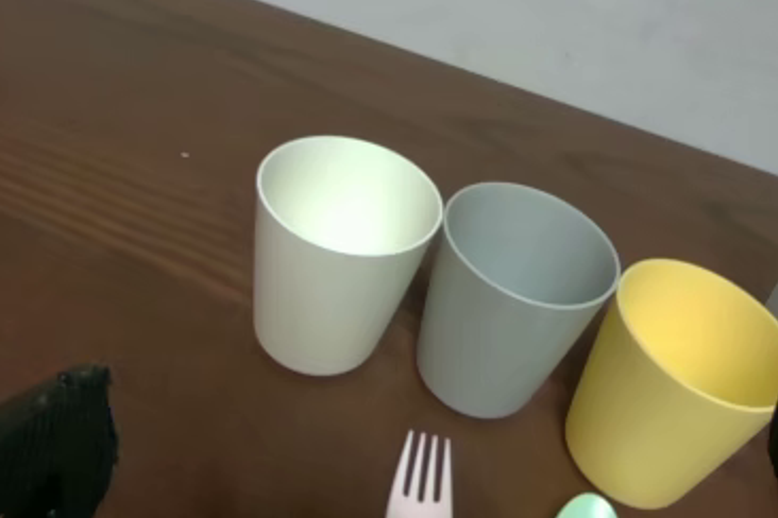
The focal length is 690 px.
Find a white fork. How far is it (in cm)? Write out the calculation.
Pixel: (417, 506)
Edges: (392, 486), (451, 486)
Apparent size = 451 - 392 = 59 px
Real size ≈ 2.4 cm
Distance from the camera = focal length · real size / apparent size = 690 · 2.4 / 59 = 28.1 cm
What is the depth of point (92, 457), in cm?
9.2
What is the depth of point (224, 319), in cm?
31.4
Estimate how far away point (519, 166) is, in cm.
50.8
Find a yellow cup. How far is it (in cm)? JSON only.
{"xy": [638, 427], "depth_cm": 26.0}
